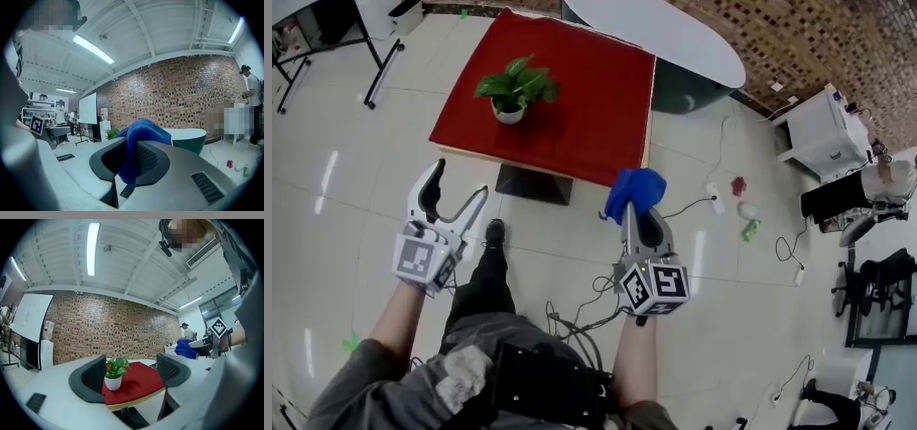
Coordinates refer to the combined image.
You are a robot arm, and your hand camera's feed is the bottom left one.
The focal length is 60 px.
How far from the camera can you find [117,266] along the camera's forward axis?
154.5 centimetres

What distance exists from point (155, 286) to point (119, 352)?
2.866m

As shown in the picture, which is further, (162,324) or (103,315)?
(162,324)

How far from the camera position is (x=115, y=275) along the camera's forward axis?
1870mm

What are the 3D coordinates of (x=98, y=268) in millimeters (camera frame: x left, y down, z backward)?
(1146, -1793, -1527)

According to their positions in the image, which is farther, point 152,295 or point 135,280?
point 152,295

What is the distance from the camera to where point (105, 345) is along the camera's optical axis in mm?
1632

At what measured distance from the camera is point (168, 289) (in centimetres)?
222.1

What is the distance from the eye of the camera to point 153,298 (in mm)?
3102

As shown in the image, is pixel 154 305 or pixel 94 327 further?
pixel 154 305

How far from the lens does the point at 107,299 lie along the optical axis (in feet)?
6.919

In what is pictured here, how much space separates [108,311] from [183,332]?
4.620m

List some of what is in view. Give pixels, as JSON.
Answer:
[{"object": "pot", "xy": [113, 382]}]

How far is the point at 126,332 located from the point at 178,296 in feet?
10.680

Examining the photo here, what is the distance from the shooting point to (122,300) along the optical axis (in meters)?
2.358

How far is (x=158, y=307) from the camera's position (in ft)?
10.378

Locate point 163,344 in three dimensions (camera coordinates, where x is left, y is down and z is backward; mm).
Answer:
(-1401, 994, -2583)

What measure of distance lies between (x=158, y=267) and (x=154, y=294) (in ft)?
4.316
